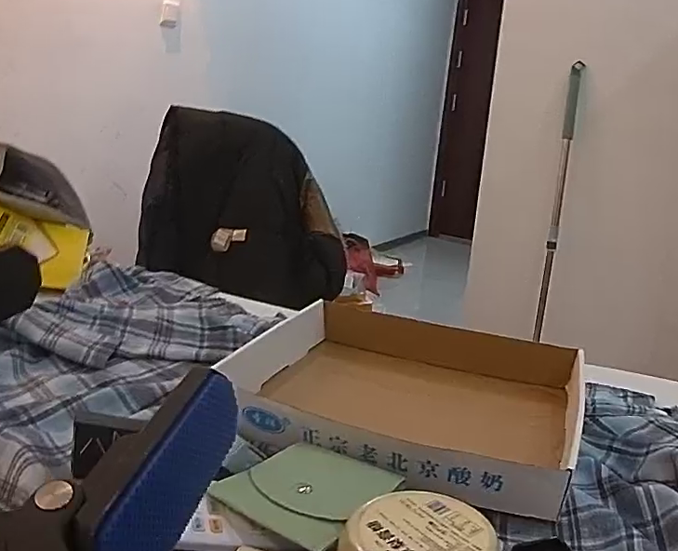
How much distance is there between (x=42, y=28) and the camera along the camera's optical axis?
1.583 meters

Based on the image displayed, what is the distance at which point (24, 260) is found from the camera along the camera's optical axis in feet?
0.466

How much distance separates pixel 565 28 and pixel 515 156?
430mm

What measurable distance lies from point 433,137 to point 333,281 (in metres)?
3.128

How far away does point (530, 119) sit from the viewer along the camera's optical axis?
1.610 metres

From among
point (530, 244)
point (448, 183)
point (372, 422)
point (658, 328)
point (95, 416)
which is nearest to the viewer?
point (95, 416)

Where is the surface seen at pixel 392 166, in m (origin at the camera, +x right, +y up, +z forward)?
(0.366, 0.765, 3.961)

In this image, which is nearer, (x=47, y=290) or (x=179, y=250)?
(x=47, y=290)

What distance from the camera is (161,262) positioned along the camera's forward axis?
166.3 cm

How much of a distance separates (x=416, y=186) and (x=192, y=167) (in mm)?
2977

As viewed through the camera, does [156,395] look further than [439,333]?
No

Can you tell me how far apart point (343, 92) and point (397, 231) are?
132.9 centimetres

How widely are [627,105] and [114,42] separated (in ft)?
5.779

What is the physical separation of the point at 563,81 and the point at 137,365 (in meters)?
1.503

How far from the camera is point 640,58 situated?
1.399 meters

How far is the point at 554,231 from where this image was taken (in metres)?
1.605

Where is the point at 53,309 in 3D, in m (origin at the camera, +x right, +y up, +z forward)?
(-0.279, -0.039, 0.506)

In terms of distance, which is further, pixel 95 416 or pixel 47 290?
pixel 47 290

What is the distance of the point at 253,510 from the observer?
0.871 feet

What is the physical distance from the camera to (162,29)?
2025 mm

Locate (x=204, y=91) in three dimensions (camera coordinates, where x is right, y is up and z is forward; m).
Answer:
(-0.604, 0.759, 2.326)

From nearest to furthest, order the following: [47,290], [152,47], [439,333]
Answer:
[439,333]
[47,290]
[152,47]

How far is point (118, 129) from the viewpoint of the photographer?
2003 mm
